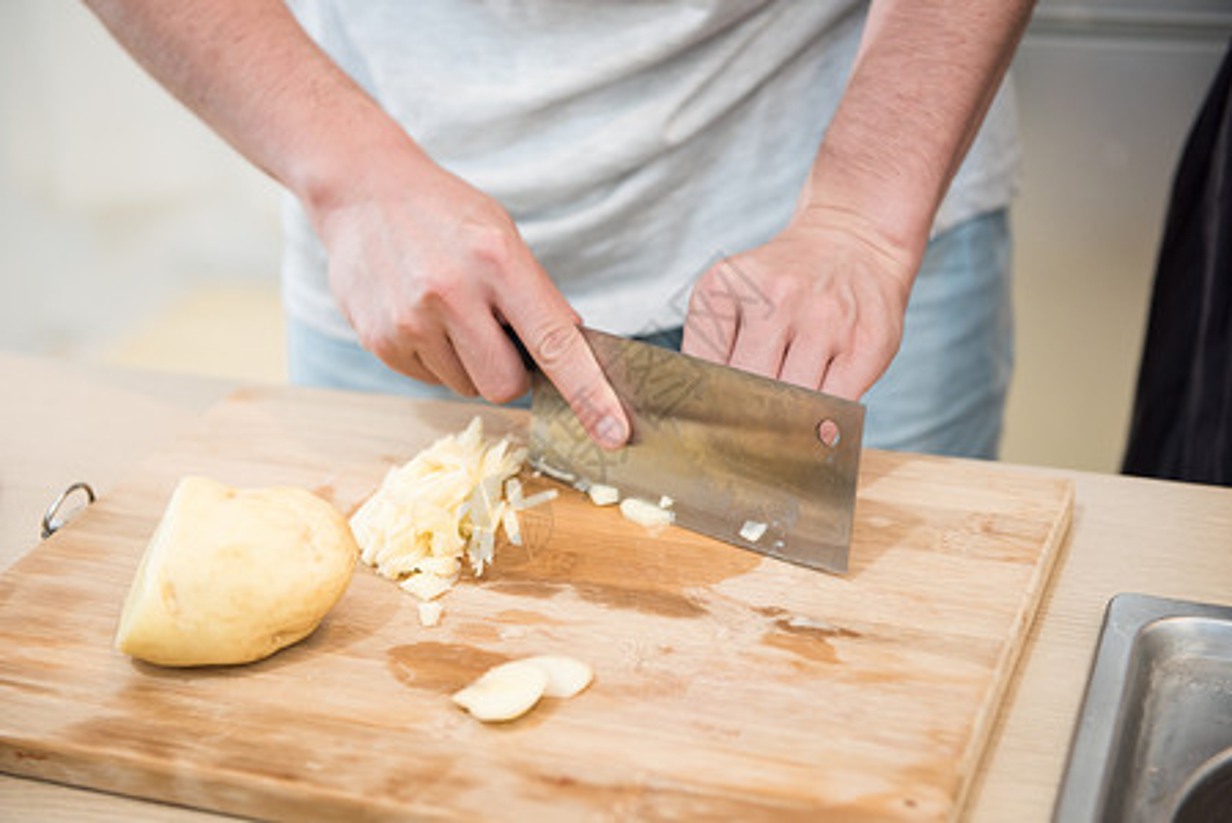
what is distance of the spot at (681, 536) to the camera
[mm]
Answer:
about 1032 mm
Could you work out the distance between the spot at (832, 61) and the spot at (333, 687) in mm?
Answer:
about 535 mm
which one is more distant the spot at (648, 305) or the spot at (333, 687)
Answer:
the spot at (648, 305)
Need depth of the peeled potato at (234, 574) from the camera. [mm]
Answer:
about 901 mm
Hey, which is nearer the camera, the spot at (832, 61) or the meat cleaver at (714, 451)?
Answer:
the meat cleaver at (714, 451)
